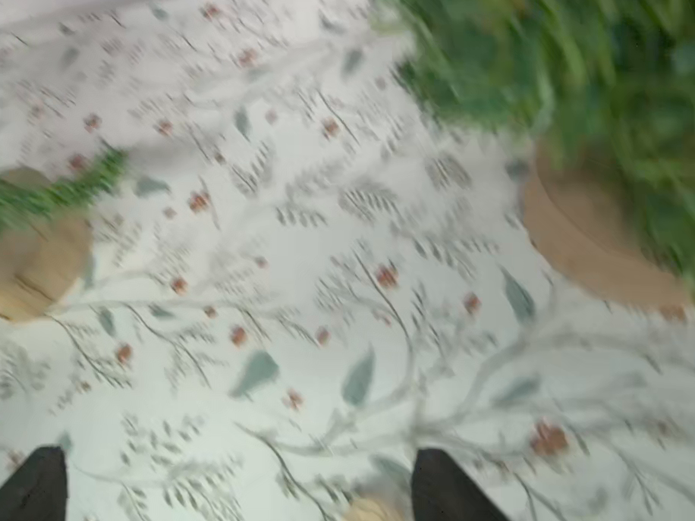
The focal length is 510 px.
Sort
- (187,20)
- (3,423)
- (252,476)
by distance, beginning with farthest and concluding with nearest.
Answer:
(187,20) > (3,423) > (252,476)

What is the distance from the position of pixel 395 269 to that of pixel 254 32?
241mm

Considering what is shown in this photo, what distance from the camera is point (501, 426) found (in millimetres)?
289

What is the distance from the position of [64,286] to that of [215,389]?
0.137 meters

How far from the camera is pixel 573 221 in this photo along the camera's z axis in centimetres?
27.8

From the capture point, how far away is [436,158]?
1.157 feet

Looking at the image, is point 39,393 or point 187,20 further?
point 187,20

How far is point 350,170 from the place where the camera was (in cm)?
35.6

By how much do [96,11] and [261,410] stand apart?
1.381 feet

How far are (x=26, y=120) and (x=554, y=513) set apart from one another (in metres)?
0.474

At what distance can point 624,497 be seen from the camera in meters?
0.274

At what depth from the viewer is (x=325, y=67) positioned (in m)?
0.397

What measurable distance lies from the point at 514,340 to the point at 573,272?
0.046 metres

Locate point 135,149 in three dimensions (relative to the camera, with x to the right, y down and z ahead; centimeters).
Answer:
(-17.5, -8.5, 38.8)

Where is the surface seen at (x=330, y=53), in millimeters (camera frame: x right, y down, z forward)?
(-15, -157, 403)

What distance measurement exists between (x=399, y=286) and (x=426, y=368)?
46mm

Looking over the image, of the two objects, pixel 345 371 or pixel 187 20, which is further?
pixel 187 20

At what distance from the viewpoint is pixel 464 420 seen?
0.290 metres

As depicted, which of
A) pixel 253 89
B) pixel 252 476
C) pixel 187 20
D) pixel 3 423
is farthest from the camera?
pixel 187 20

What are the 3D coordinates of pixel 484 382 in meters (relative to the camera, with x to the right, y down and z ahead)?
(0.067, 0.057, 0.297)

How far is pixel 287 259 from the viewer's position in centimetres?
33.5

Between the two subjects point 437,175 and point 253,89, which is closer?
point 437,175

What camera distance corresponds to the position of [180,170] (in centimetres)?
37.3
